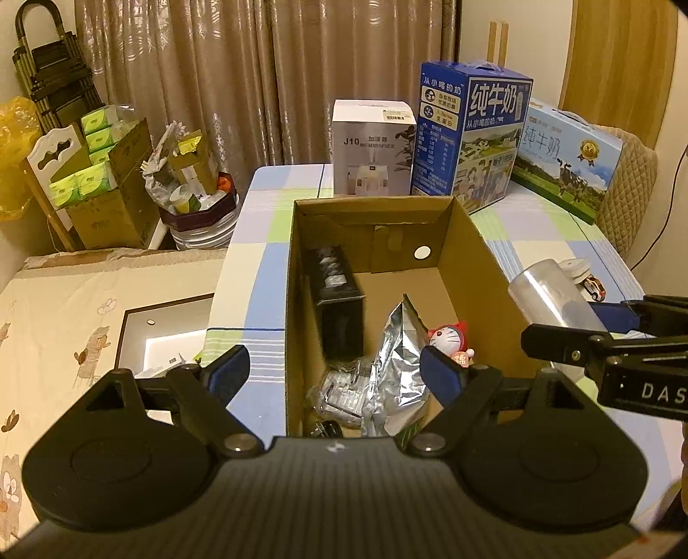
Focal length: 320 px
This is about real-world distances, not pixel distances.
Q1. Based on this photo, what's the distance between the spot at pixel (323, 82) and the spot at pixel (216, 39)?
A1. It's about 55.7 cm.

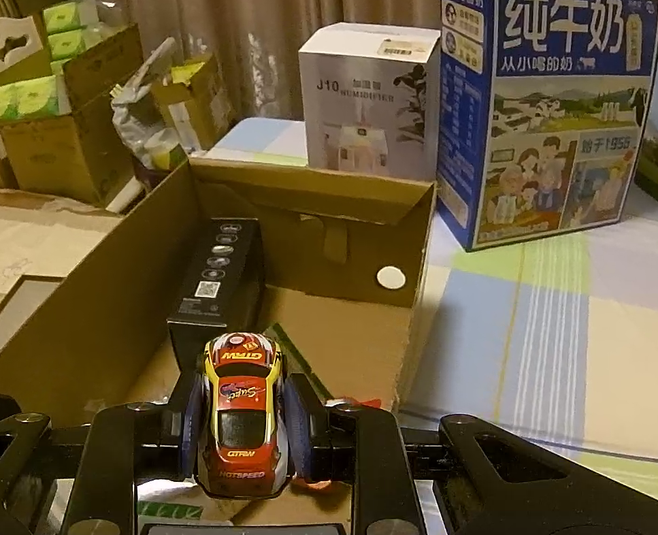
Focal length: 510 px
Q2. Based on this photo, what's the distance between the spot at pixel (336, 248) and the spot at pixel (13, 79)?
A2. It's about 118.9 cm.

